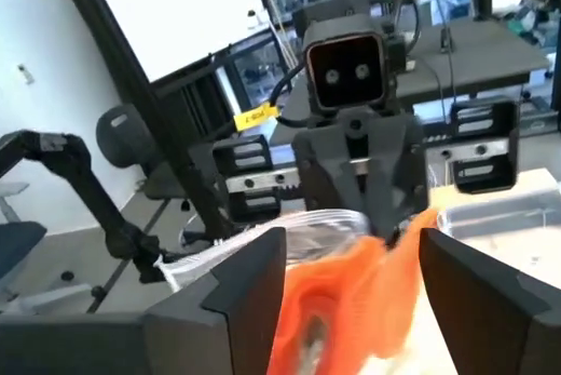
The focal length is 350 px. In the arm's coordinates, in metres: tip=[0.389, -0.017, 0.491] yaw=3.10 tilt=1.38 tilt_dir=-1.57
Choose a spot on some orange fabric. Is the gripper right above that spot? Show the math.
Orange fabric: at (353, 289)
Going straight down, the gripper lands at: (361, 269)
Offset right in the picture ≈ -0.004 m
Offset up in the picture ≈ -0.004 m
Picture right, in the arm's axes = (cos(yaw), sin(yaw)) = (cos(3.10), sin(3.10)) = (-0.999, 0.042)
Picture up, in the arm's axes = (-sin(yaw), cos(yaw)) = (-0.042, -0.999)
Move = offset right × picture right + offset up × picture up = -0.004 × (-0.999, 0.042) + (-0.004) × (-0.042, -0.999) = (0.004, 0.004) m
Target = tip + move = (0.389, -0.017) + (0.004, 0.004) = (0.393, -0.013) m
Distance to move = √(0.004² + 0.004²) = 0.006 m
Lined up (within 0.02 m)? 0.006 < 0.02, so yes
